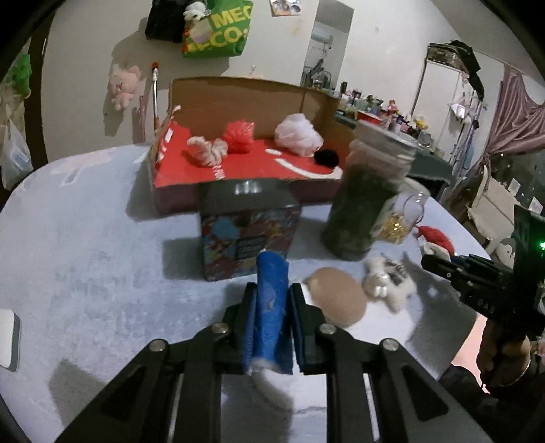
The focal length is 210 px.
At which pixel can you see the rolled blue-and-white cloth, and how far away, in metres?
(270, 300), 0.105 metres

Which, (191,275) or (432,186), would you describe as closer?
(191,275)

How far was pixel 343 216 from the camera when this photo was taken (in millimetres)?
182

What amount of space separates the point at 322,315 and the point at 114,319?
5.51 inches

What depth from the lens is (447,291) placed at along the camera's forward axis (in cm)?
18.6

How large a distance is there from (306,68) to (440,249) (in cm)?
141.6

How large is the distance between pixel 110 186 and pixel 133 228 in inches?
4.57

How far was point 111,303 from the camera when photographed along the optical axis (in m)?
0.117

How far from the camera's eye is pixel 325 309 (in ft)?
0.445

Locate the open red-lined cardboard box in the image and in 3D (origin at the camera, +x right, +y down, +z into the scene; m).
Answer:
(245, 163), at (-0.045, -0.116, 0.316)

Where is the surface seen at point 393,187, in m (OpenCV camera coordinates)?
(0.098, -0.040, 0.147)

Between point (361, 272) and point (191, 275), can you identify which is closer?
point (191, 275)

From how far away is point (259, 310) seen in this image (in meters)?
0.101

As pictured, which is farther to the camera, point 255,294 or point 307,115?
point 307,115

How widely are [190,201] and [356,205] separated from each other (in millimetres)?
158

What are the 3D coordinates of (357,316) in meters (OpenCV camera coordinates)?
(0.065, 0.061, 0.142)

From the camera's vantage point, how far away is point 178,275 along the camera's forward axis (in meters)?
0.151

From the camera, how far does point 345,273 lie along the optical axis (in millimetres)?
171

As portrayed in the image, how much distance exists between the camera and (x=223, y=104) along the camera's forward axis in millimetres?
351
